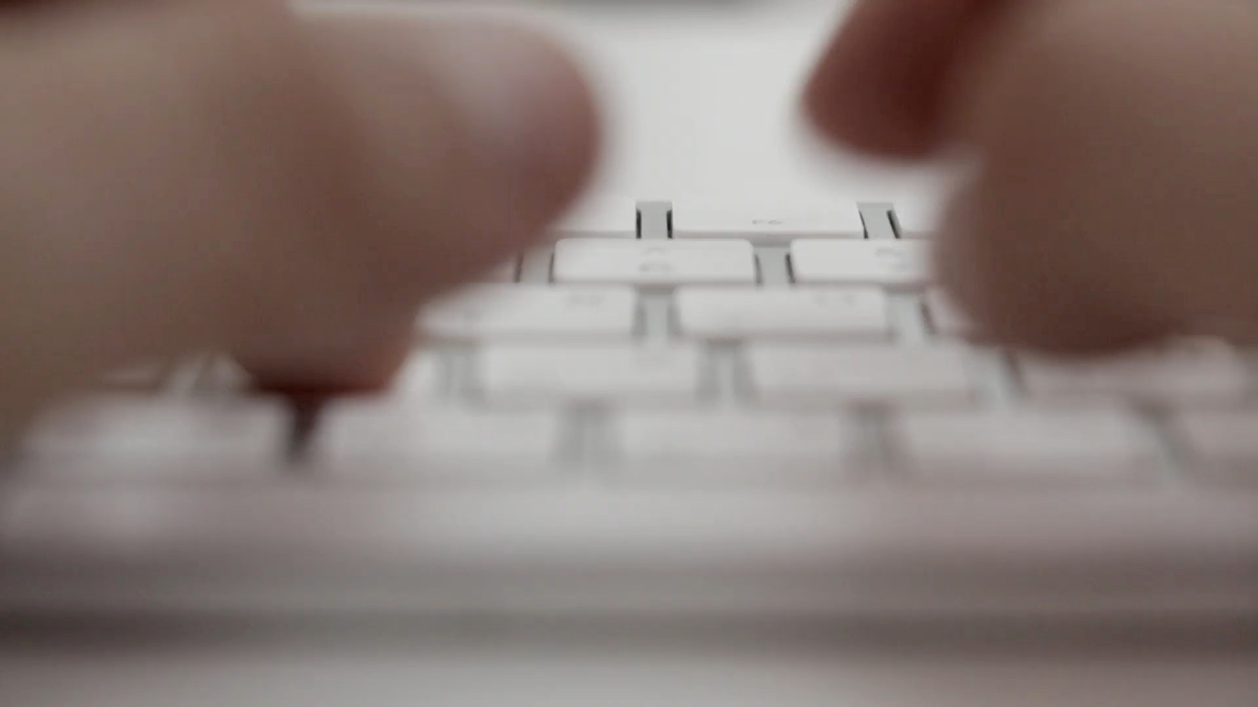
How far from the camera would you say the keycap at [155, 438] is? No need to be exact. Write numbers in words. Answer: Ten centimetres
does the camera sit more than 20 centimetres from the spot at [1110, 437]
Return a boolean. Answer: False
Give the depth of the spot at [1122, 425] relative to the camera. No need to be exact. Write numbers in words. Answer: Ten centimetres
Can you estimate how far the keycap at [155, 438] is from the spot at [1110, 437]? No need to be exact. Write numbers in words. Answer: Six centimetres
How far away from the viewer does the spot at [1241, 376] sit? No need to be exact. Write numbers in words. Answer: Eleven centimetres
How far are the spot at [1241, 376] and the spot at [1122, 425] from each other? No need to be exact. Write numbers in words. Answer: One centimetre
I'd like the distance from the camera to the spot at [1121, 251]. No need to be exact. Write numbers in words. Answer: Nine centimetres
